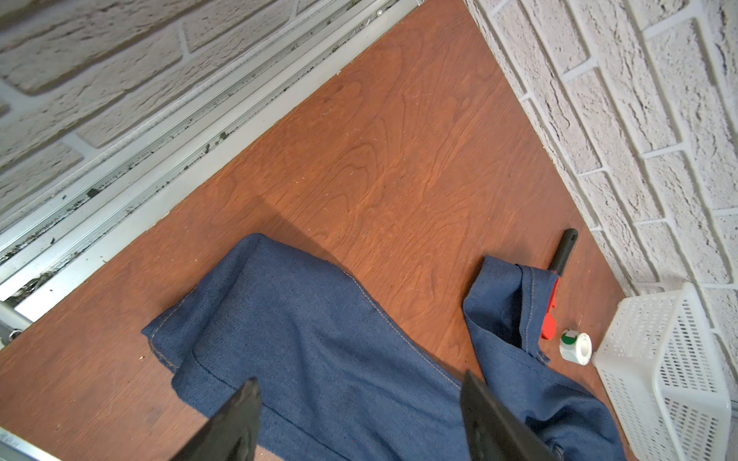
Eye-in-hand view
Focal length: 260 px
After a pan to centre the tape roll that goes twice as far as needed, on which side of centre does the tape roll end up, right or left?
left
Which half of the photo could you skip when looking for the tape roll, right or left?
left
